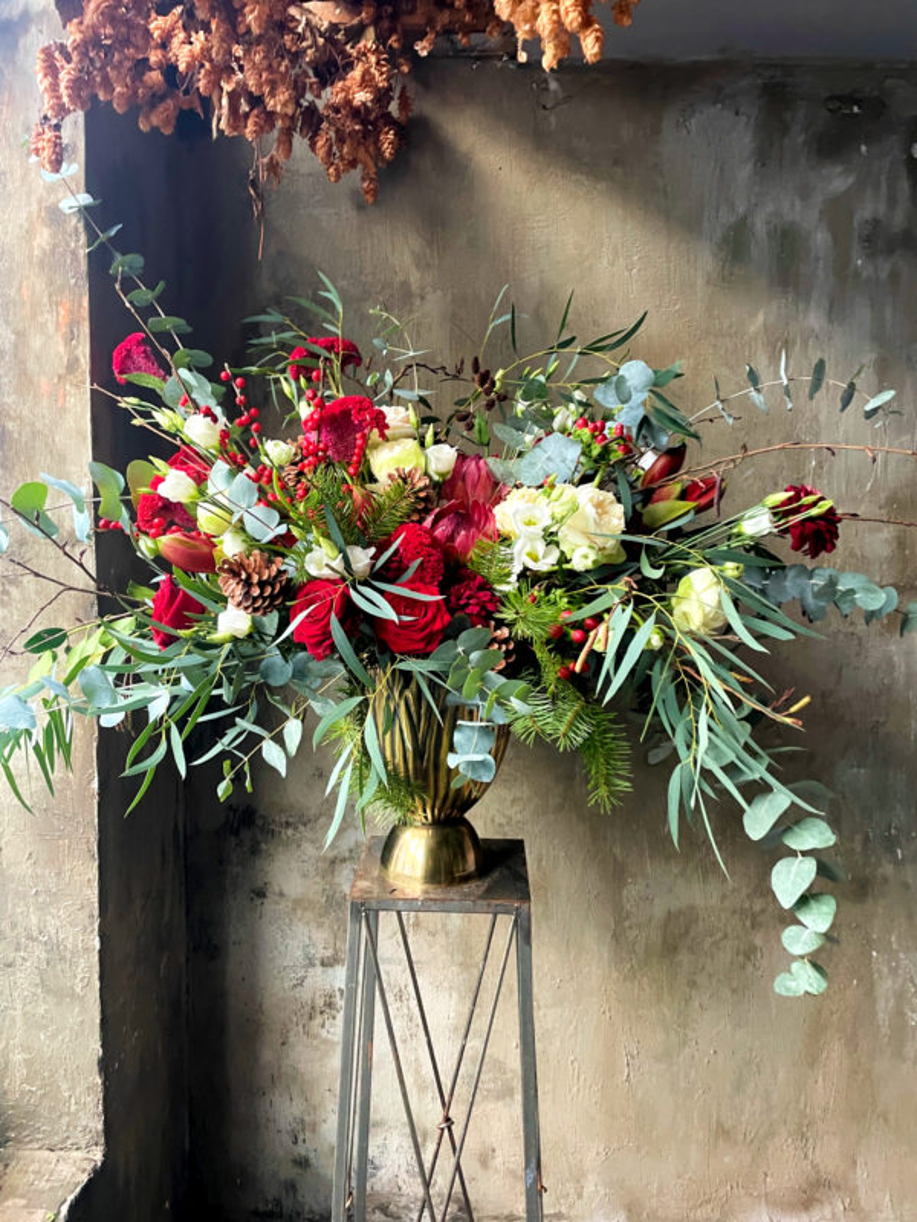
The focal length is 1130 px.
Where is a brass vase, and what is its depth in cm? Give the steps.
Location: (433, 781)
Opposite edges: (410, 674), (443, 885)
Size in pixels = √((443 - 410)² + (885 - 674)²) = 214 px
Physical size ≈ 24.9 cm
Distance = focal length · physical size / size in pixels = 1130 · 24.9 / 214 = 131.5 cm
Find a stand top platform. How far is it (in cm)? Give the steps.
Location: (451, 898)
Opposite edges: (350, 888), (528, 880)
Size in pixels = √((528 - 350)² + (888 - 880)²) = 178 px
Physical size ≈ 20.6 cm
Distance = focal length · physical size / size in pixels = 1130 · 20.6 / 178 = 130.8 cm
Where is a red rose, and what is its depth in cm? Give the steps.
Location: (320, 614)
Opposite edges: (312, 656), (329, 581)
Size in pixels = √((329 - 312)² + (656 - 581)²) = 77 px
Physical size ≈ 7.8 cm
Distance = focal length · physical size / size in pixels = 1130 · 7.8 / 77 = 114.5 cm
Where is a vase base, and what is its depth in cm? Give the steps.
Location: (433, 854)
Opposite edges: (382, 854), (482, 853)
Size in pixels = √((482 - 382)² + (854 - 853)²) = 100 px
Physical size ≈ 11.7 cm
Distance = focal length · physical size / size in pixels = 1130 · 11.7 / 100 = 132.2 cm
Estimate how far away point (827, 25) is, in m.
1.566
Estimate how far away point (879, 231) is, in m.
1.637
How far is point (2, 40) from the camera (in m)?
1.465
